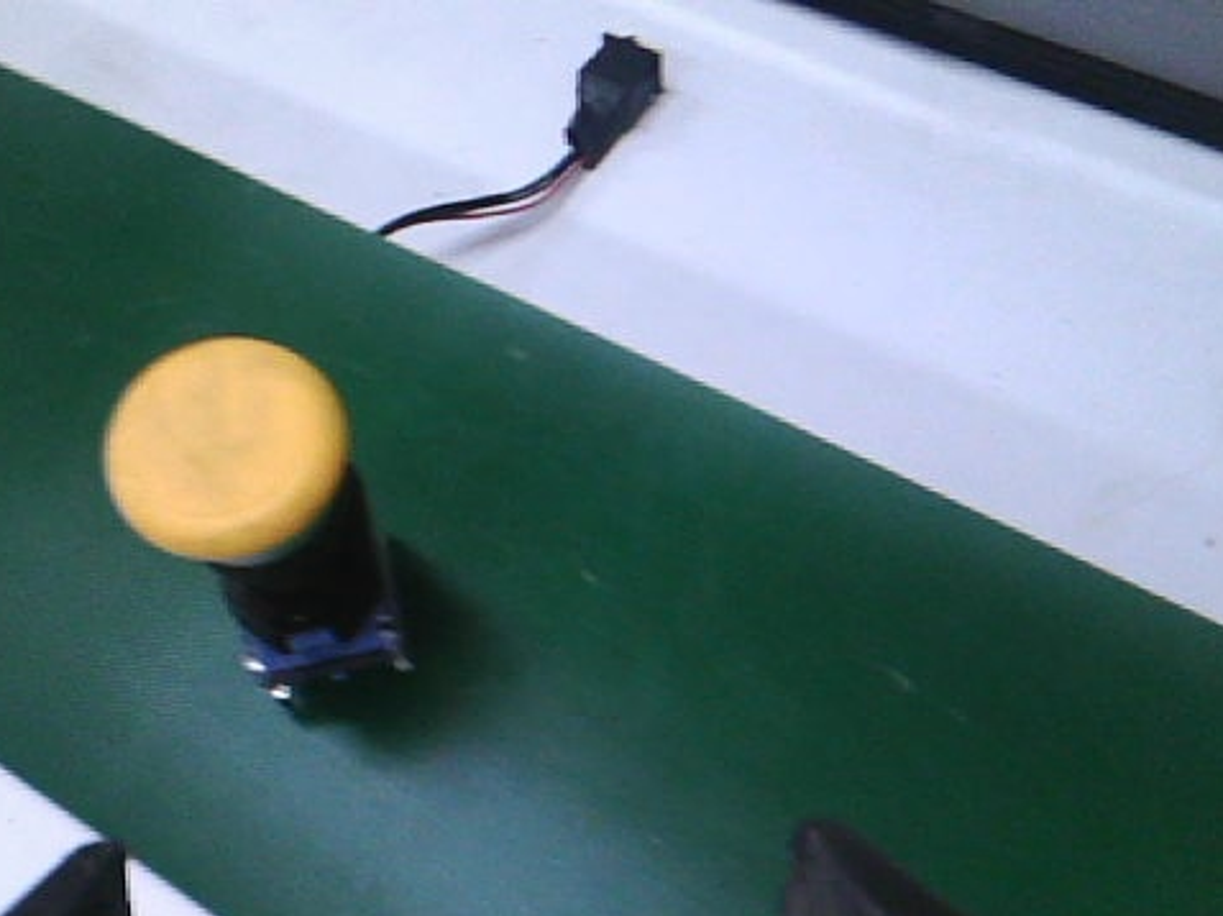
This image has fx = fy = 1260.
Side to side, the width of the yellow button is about 1.2 inches.
